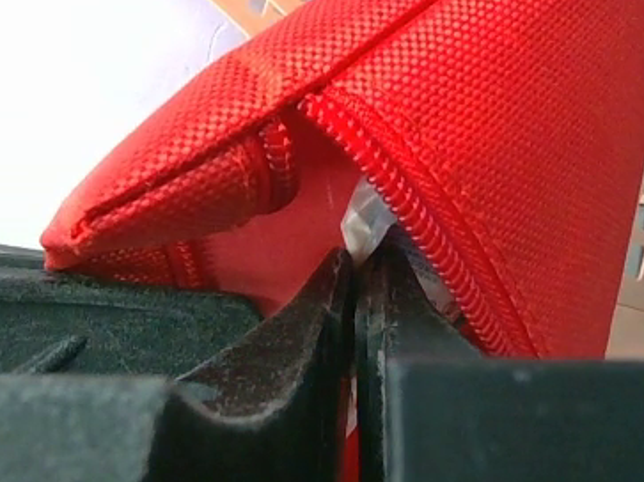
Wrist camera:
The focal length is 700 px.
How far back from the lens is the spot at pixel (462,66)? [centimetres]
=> 10.6 centimetres
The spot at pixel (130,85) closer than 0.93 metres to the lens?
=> yes
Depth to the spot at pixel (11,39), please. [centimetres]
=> 49.4 centimetres
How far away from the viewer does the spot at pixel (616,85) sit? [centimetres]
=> 13.1 centimetres
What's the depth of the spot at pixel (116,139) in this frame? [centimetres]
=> 54.4 centimetres
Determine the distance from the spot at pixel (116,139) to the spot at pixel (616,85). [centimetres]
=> 46.8 centimetres
